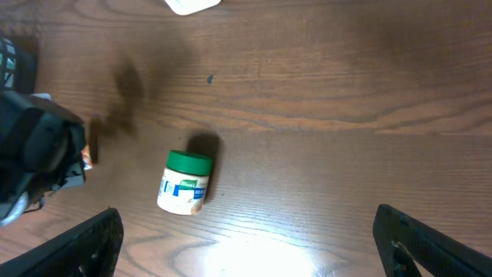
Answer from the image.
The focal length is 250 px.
fingertips—the green-lidded jar distance?
(1) 15.0 cm
(2) 26.7 cm

(2) 26.7 cm

